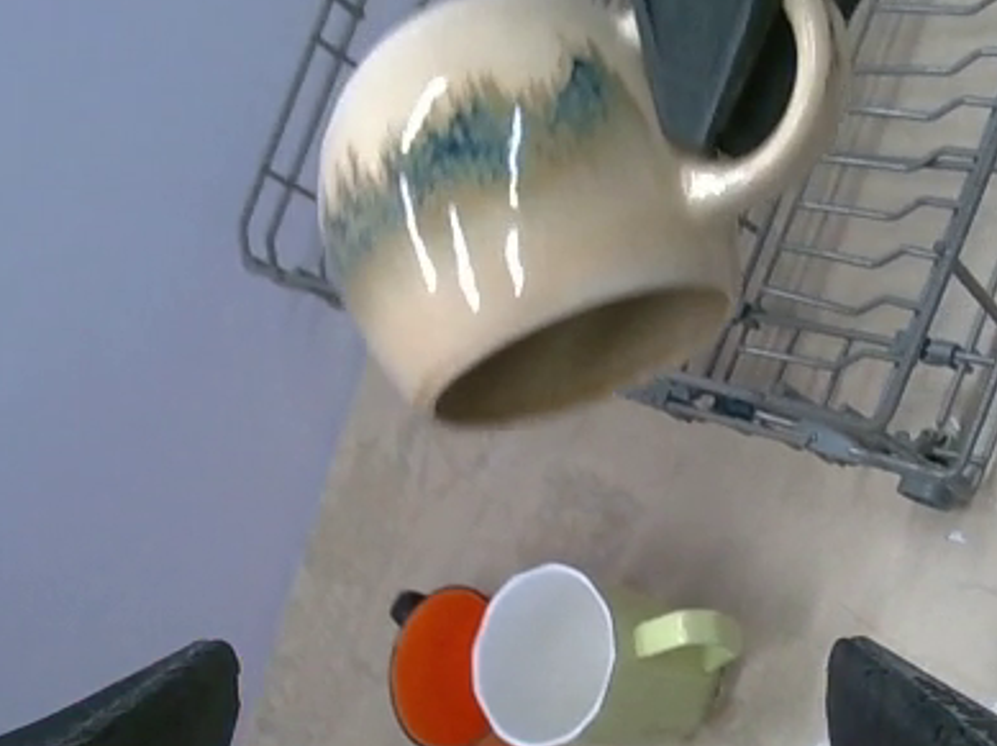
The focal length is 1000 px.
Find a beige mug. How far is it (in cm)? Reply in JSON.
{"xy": [529, 255], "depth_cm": 20.9}
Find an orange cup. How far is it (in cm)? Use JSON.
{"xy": [431, 683], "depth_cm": 55.1}
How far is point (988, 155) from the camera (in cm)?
40.2
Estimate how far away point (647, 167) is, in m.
0.21
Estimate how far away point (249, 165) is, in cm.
66.4
